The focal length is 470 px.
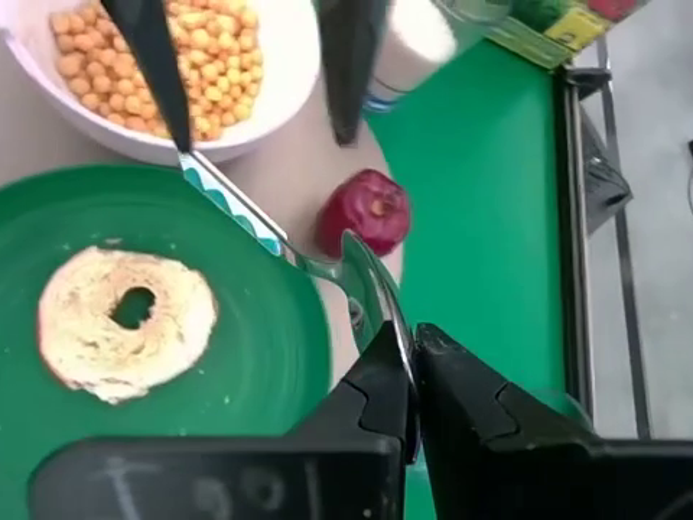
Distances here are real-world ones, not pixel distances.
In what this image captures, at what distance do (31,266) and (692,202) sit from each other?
9.038 feet

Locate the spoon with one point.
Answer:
[283, 237]

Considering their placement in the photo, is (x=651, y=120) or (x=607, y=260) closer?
(x=607, y=260)

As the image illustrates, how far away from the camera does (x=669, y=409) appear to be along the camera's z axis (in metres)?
1.791

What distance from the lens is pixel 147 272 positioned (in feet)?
1.011

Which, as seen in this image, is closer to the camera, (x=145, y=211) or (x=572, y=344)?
(x=145, y=211)

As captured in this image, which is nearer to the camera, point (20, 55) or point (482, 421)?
point (482, 421)

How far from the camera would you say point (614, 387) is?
1.695 m

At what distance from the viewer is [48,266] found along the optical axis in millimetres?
303

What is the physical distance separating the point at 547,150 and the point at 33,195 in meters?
0.503

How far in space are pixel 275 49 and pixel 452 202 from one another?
0.218m

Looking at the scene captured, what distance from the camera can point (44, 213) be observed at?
0.297 metres

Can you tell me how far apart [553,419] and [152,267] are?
0.963 feet

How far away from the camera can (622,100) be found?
2259 mm

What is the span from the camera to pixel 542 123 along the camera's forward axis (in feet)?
1.798

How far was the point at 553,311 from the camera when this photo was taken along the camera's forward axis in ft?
1.594

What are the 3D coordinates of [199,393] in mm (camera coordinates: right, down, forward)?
(-100, 91, 323)

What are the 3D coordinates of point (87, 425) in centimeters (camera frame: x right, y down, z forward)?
(-16.0, 10.2, 29.3)
